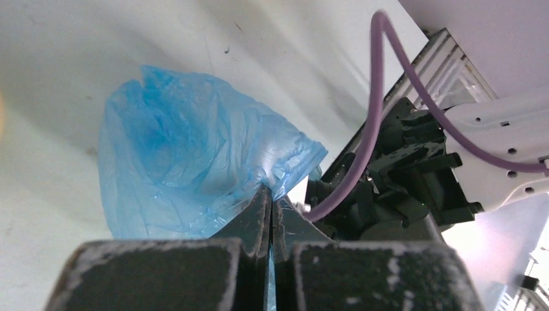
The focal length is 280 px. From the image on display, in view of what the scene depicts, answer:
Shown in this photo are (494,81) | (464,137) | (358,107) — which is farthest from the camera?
(494,81)

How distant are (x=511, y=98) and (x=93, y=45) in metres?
0.52

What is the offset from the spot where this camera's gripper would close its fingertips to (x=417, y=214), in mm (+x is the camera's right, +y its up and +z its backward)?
(107, -26, -58)

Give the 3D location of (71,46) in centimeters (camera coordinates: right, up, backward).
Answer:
(-26.8, 14.4, -36.1)

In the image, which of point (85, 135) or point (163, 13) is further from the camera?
point (163, 13)

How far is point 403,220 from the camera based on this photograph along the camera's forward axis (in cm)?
20.6

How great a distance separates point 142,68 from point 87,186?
172 millimetres

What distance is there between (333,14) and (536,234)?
683 millimetres

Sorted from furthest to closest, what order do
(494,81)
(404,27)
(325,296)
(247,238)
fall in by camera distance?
(494,81) > (404,27) > (247,238) > (325,296)

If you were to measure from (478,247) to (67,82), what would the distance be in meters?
0.78

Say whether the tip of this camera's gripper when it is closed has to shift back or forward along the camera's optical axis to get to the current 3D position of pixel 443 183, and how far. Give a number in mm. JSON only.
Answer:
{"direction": "forward", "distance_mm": 92}

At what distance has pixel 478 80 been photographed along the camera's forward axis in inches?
24.63

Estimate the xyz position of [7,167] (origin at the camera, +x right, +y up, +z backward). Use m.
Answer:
(-0.318, -0.013, -0.327)

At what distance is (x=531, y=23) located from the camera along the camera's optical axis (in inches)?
19.94

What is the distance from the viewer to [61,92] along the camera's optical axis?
0.35m

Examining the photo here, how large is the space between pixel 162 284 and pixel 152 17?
1.503 feet

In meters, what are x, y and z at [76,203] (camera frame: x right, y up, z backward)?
(-0.251, -0.059, -0.347)

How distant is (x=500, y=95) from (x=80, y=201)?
0.85 meters

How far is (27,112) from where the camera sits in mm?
338

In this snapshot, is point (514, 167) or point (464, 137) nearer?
point (514, 167)

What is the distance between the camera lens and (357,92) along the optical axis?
51.1 cm

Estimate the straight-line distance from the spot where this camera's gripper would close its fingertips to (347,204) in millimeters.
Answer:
124

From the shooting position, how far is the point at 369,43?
0.53m

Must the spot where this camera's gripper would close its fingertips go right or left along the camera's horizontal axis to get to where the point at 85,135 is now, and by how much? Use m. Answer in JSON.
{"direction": "left", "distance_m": 0.245}

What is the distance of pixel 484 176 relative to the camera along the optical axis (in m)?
0.23

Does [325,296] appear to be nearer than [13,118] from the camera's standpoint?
Yes

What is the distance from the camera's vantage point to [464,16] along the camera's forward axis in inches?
22.18
